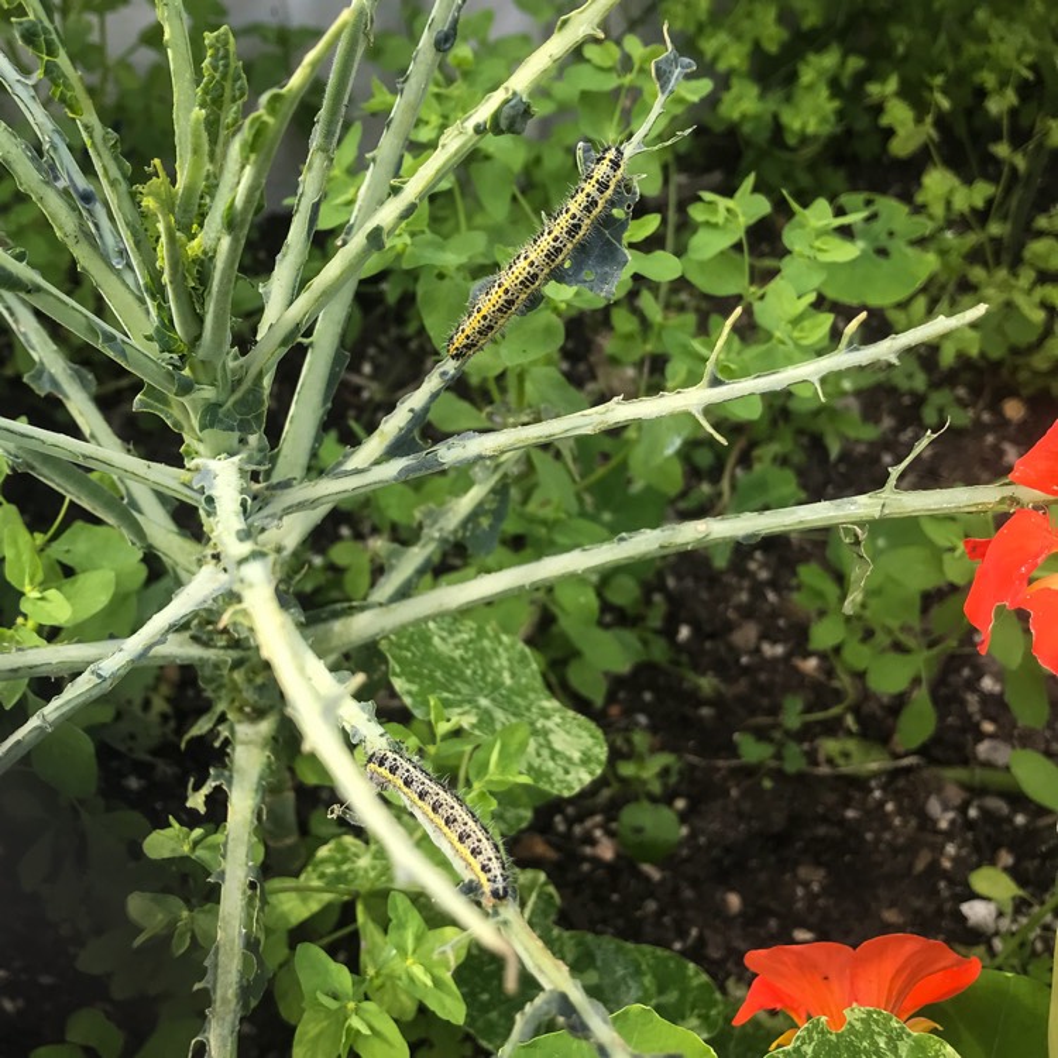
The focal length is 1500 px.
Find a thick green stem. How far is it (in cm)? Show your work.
Position in the image: (656, 546)
Opposite edges: (306, 631), (1046, 495)
Size in the image = sqrt((1046 - 306)^2 + (631 - 495)^2) = 752 px
Physical size: about 13.8 cm
Depth = focal length * physical size / size in the image = 1500 * 13.8 / 752 = 27.5 cm
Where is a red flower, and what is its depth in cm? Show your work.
Position in the image: (854, 978)
Opposite edges: (749, 989), (978, 969)
Size in the image = sqrt((978 - 749)^2 + (989 - 969)^2) = 230 px
Physical size: about 4.2 cm
Depth = focal length * physical size / size in the image = 1500 * 4.2 / 230 = 27.4 cm
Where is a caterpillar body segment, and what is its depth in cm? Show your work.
Position in the image: (543, 253)
Opposite edges: (453, 357), (622, 148)
Size in the image = sqrt((622 - 453)^2 + (357 - 148)^2) = 269 px
Physical size: about 4.7 cm
Depth = focal length * physical size / size in the image = 1500 * 4.7 / 269 = 26.2 cm
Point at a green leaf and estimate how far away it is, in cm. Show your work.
Position in the image: (495, 696)
Opposite edges: (402, 631), (600, 769)
Size in the image = sqrt((600 - 402)^2 + (769 - 631)^2) = 241 px
Physical size: about 5.4 cm
Depth = focal length * physical size / size in the image = 1500 * 5.4 / 241 = 33.6 cm
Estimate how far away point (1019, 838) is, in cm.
42.3
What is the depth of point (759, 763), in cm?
44.4
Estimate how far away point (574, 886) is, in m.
0.419
